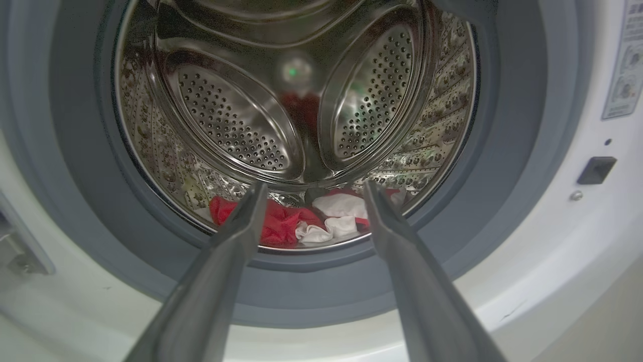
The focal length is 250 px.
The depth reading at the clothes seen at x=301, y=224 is 33.6cm.
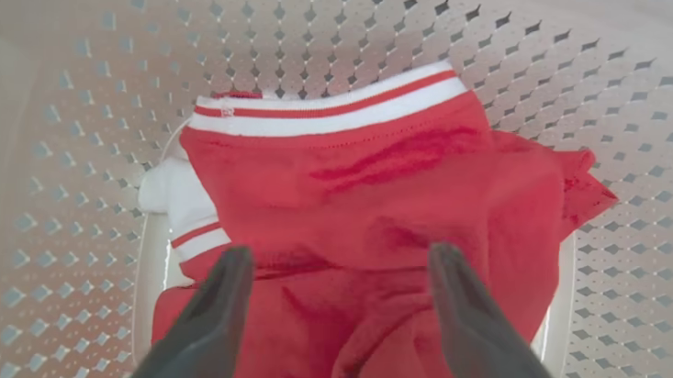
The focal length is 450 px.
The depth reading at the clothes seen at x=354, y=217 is 18.3cm.
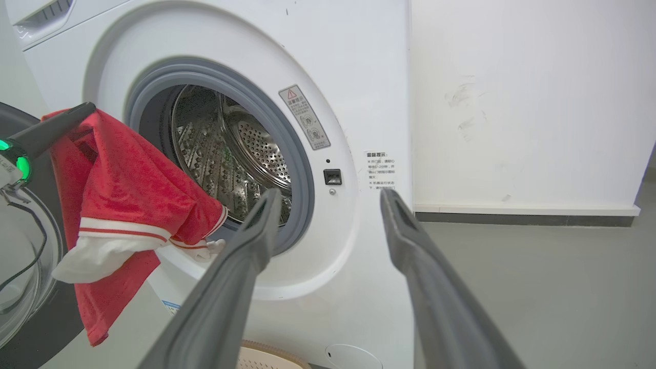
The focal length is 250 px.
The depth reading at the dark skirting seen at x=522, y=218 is 84.4cm.
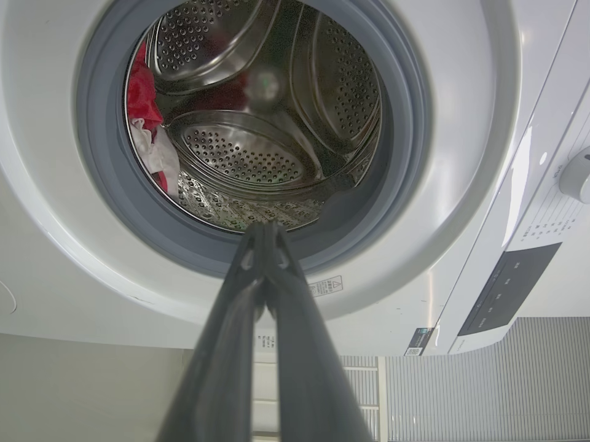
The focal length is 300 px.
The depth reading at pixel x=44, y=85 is 26.1cm.
